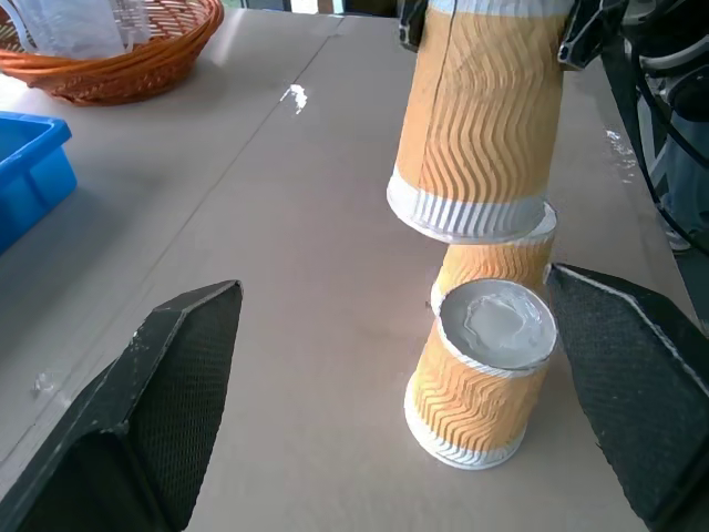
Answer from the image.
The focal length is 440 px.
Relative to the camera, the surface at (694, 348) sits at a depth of 0.063 meters.
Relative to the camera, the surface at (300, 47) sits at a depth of 0.602 meters.
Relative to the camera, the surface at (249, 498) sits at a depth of 0.217 meters.
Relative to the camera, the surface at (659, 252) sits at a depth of 0.325 meters.
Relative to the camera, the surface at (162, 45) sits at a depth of 0.456 meters.
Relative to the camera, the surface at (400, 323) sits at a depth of 0.290 meters.
